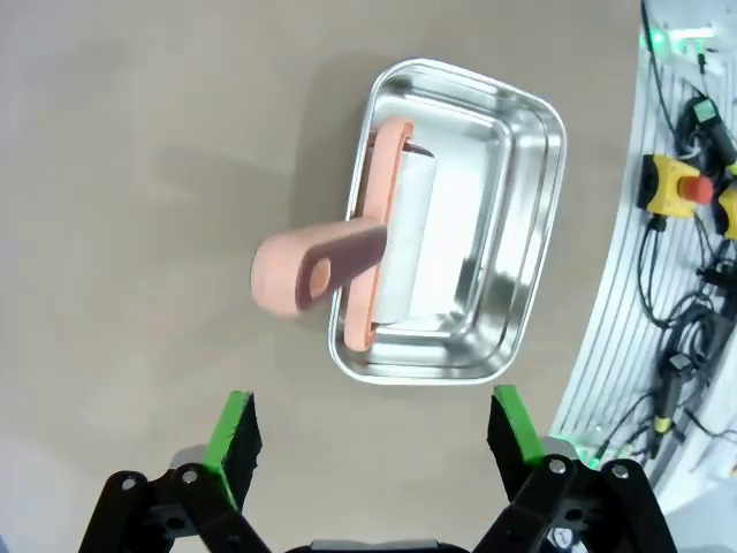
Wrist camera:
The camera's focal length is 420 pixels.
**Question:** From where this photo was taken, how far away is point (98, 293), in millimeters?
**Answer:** approx. 246mm

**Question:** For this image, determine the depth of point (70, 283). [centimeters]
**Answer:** approx. 23.9cm

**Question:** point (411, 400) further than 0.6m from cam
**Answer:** no

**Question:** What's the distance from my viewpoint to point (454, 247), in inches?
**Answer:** approx. 11.5in

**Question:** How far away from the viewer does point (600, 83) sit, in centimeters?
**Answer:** approx. 28.2cm

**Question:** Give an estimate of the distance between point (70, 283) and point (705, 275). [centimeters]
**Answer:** approx. 78.0cm

